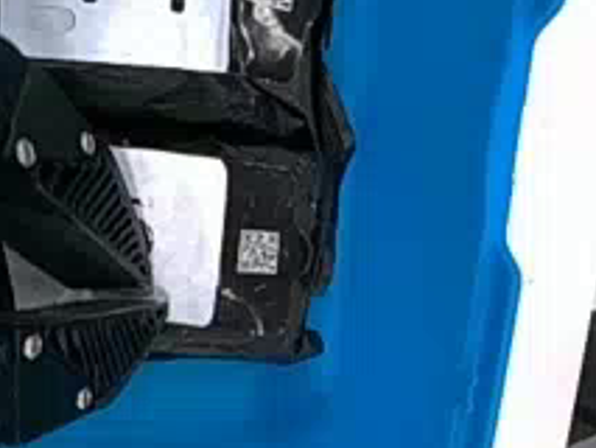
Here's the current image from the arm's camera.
(1) Estimate the true distance between the point at 107,410 and the point at 415,175. Give it in millimetres.
Solution: 148 mm
(2) Please report the distance between the lens and the point at 253,421. Give it in millimetres.
Solution: 257 mm
(3) Distance of the point at 407,331 from the lens (millimetres)?
Solution: 231 mm
